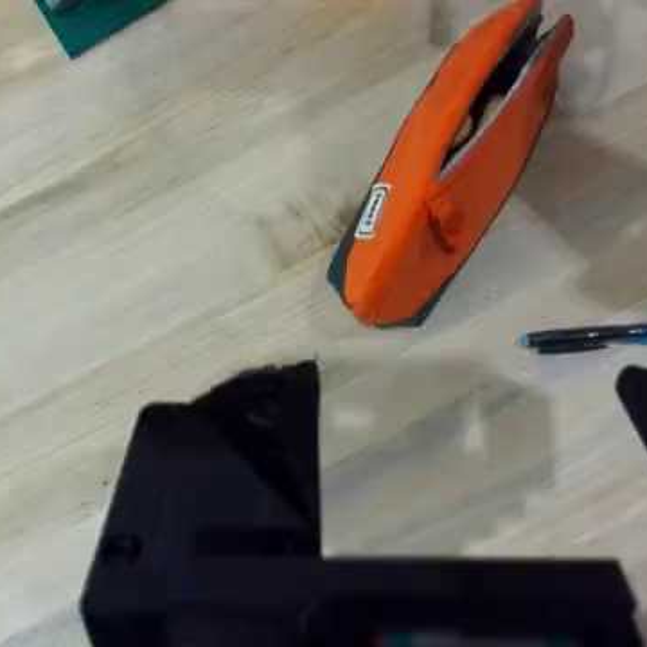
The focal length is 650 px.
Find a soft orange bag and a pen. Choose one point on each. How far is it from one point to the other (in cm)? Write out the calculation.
Soft orange bag: pixel (446, 178), depth ~ 37.2 cm
Pen: pixel (570, 340), depth ~ 45.1 cm
Offset in the image plane ~ 13.7 cm
Depth offset = 45.1 - 37.2 = 7.9 cm
Straight-line distance = sqrt(offset in the image plane**2 + depth offset**2) = sqrt(13.7**2 + 7.9**2) = 15.8 cm
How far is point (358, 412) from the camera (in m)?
0.457
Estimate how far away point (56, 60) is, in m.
0.491
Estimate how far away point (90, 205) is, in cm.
47.8
